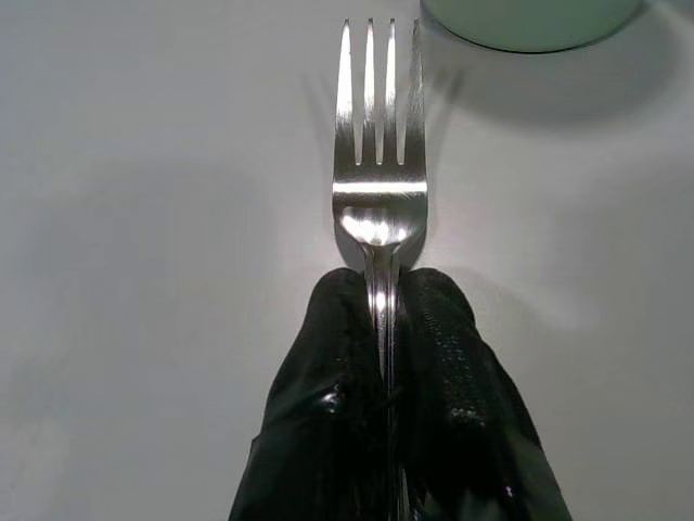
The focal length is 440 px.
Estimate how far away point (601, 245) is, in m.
0.11
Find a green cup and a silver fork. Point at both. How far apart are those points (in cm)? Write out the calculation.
Green cup: pixel (524, 26), depth ≈ 13.1 cm
Silver fork: pixel (380, 198), depth ≈ 10.6 cm
Gap across the image ≈ 7.1 cm
Depth gap = 13.1 - 10.6 = 2.5 cm
Distance = √(gap across the image² + depth gap²) = √(7.1² + 2.5²) = 7.5 cm
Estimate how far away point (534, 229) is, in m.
0.11
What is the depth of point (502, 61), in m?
0.14
